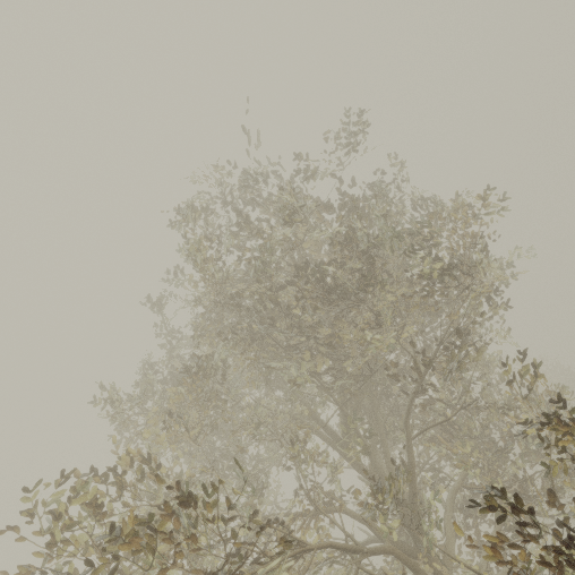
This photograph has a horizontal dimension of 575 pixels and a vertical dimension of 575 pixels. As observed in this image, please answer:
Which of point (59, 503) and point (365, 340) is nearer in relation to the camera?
point (59, 503)

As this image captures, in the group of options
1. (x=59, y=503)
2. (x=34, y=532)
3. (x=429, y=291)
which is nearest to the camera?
(x=34, y=532)

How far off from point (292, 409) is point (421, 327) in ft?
13.2

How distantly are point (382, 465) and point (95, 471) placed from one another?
6082 millimetres

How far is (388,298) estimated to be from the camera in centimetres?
565

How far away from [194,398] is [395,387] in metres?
4.73

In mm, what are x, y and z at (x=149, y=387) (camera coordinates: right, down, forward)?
(-3270, 2426, 8946)

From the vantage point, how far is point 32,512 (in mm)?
3895

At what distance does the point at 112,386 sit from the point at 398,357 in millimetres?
6551

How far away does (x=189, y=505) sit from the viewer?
3.46 metres

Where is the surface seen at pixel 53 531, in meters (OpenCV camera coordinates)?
(-2.65, 2.80, 4.31)

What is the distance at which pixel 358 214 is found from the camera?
6.18 metres

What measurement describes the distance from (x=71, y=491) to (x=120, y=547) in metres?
1.15

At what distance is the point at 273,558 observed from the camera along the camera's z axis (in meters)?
4.84

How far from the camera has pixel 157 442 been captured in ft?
17.5

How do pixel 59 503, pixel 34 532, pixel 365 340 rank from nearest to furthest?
pixel 34 532 → pixel 59 503 → pixel 365 340

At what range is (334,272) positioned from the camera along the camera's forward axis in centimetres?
628

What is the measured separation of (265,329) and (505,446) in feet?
19.8

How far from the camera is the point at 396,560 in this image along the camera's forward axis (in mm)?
7946

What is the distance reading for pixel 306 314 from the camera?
20.5 ft

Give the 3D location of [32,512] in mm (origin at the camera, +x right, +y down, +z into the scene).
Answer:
(-2608, 2320, 3895)

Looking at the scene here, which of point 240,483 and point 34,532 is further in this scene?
point 240,483

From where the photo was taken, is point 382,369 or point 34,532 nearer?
point 34,532
